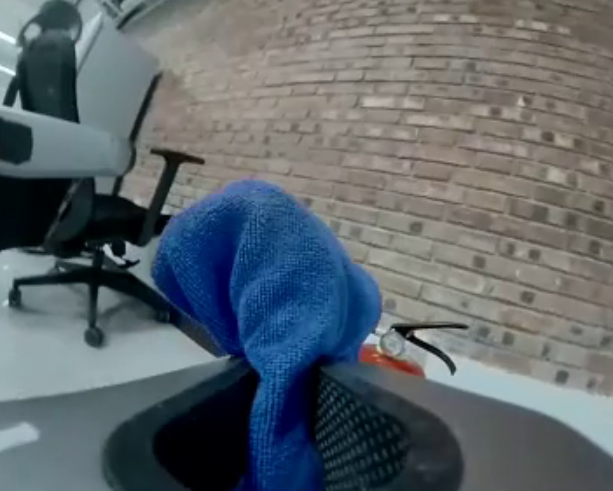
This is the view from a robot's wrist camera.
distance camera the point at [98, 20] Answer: 94.3 cm
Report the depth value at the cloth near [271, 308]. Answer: 9.7 cm
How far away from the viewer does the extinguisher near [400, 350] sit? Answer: 34.3 cm
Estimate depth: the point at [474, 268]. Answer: 65.8 cm
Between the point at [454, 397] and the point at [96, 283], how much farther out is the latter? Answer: 77.0 cm
